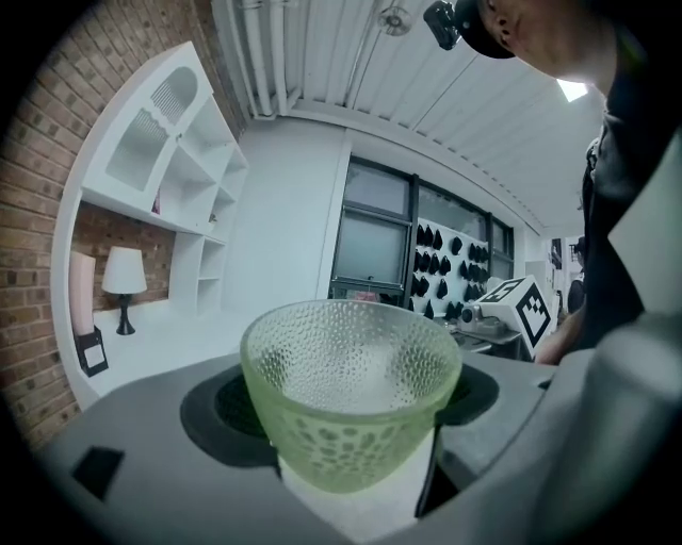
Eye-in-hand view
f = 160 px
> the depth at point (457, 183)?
175.8 centimeters
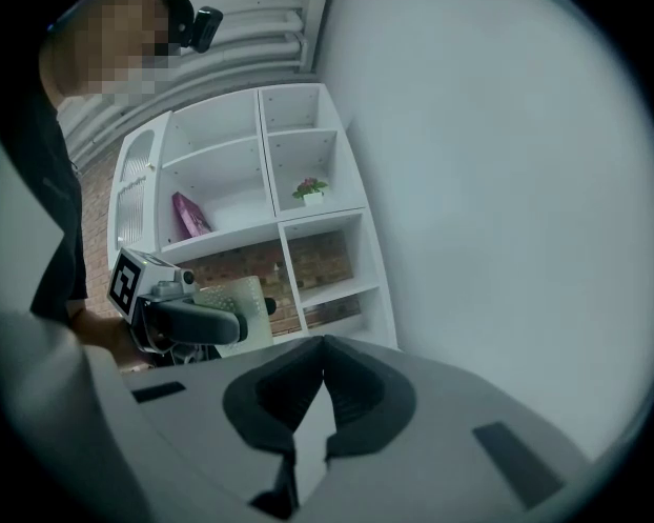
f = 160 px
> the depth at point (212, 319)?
10.1 centimeters
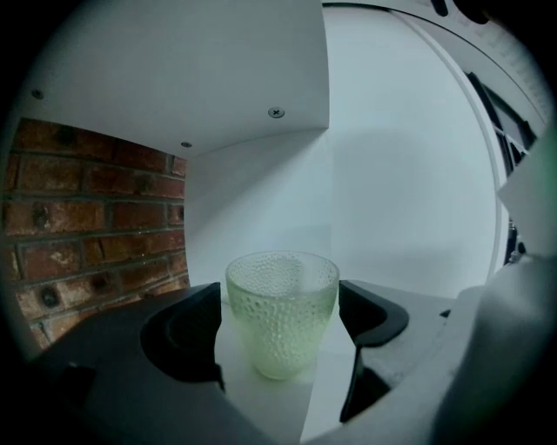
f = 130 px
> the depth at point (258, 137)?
13.7 centimeters
